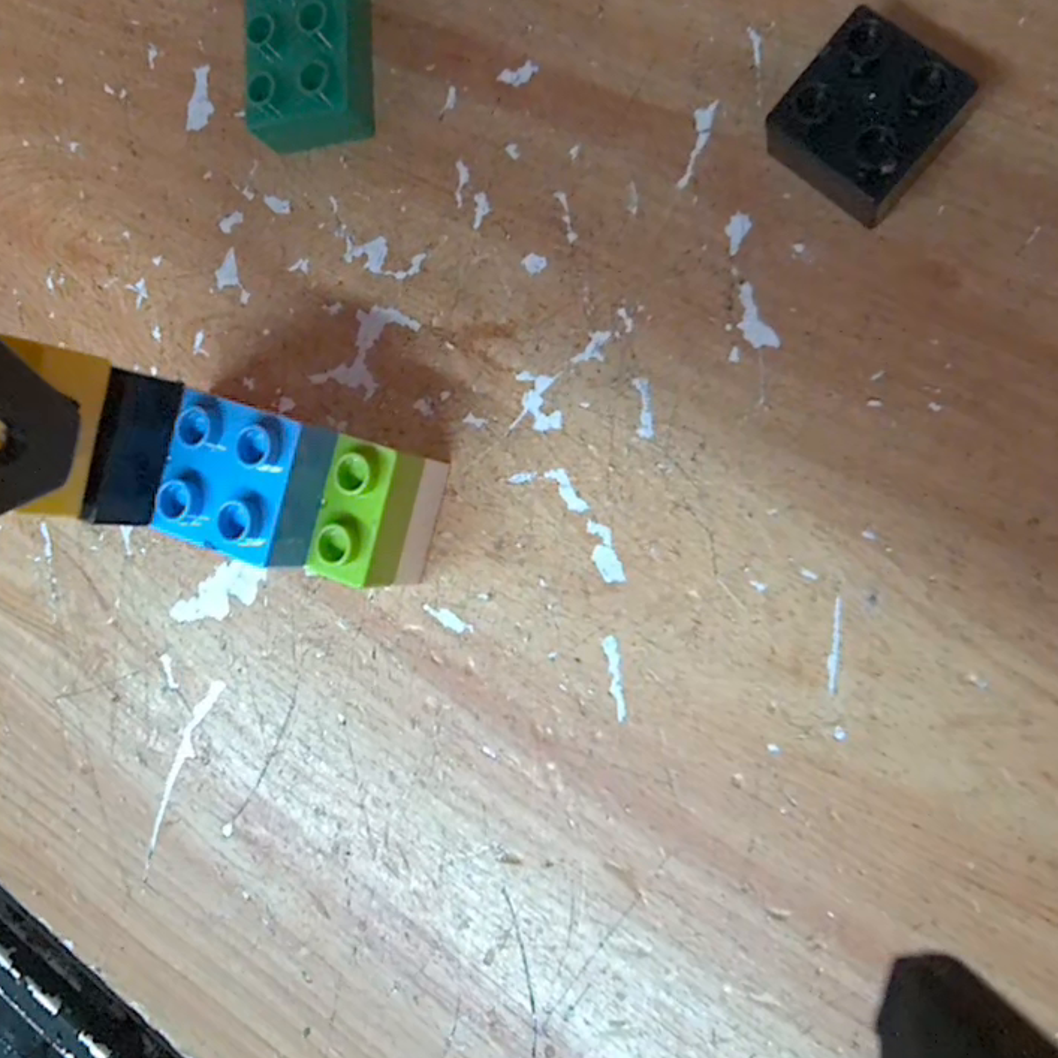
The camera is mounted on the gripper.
<question>Suppose the robot picks up the square black brick at <882, 93>, then the dark green brick at <313, 86>. Which way does its hand move between the picks, right or left?
(a) left (b) right</question>
<answer>a</answer>
<question>Suppose a camera move to centre the square black brick at <882, 93> is too large. Which side of centre will the square black brick at <882, 93> end up on, right or left?
(a) right (b) left</question>
<answer>b</answer>
